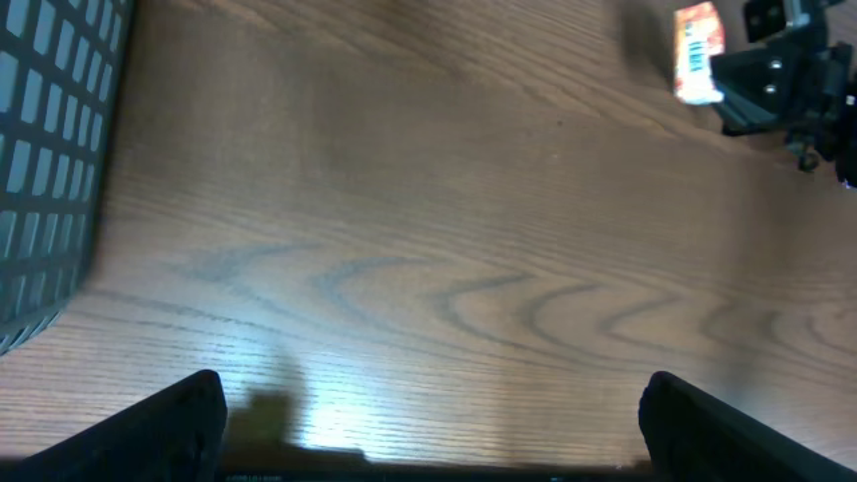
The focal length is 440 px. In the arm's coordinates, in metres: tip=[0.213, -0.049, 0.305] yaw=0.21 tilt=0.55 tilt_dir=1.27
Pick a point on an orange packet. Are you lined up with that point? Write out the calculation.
Orange packet: pixel (698, 19)
Where the gripper would land: (329, 281)
Offset right in the image ~ 0.294 m
Offset up in the image ~ 0.231 m
Image right, in the arm's axes = (cos(yaw), sin(yaw)) = (cos(0.21), sin(0.21)) = (0.978, 0.208)
Image up, in the arm's axes = (-sin(yaw), cos(yaw)) = (-0.208, 0.978)
Move = offset right * image right + offset up * image up = 0.294 * (0.978, 0.208) + 0.231 * (-0.208, 0.978) = (0.239, 0.287) m
Goal = tip + move = (0.213, -0.049) + (0.239, 0.287) = (0.452, 0.238) m
Length of the move = sqrt(0.239**2 + 0.287**2) = 0.373 m
Lined up (within 0.02 m)? 0.373 >= 0.02, so no
